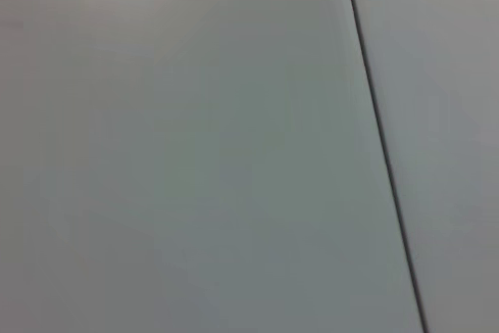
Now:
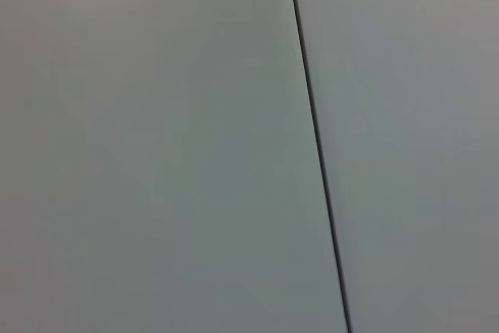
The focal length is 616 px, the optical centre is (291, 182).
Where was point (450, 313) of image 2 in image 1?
out of view
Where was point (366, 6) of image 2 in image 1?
[437, 20]
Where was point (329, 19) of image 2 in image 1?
[396, 36]
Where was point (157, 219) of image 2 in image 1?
[221, 253]
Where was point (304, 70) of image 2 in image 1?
[371, 90]
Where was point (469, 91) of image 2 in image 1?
out of view
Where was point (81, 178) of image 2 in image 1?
[141, 209]
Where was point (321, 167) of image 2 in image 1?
[394, 194]
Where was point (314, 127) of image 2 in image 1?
[384, 151]
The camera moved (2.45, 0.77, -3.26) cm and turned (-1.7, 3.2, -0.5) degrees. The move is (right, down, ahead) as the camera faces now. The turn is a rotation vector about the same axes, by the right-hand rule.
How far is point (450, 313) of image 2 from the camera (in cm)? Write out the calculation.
Same point in image 1: out of view, so can't triangulate
Estimated depth ~ 40.0 cm
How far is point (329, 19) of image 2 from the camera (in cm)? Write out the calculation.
Same point in image 1: (396, 36)
Lens distortion: small
With the camera's turn undone = (396, 36) rotated by (1.7, -3.2, 0.5) degrees = (363, 19)
Parallax in x = 363 - 329 = 34 px
Pixels from centre = 363 - 291 = 72 px
Depth = (focal length * move right - pixels from centre * move ahead) / parallax = (616 * 2.45 - 72 * (-3.26)) / 34 = (1509.2 - (-234.72)) / 34 = 1743.92 / 34 = 51.3 cm
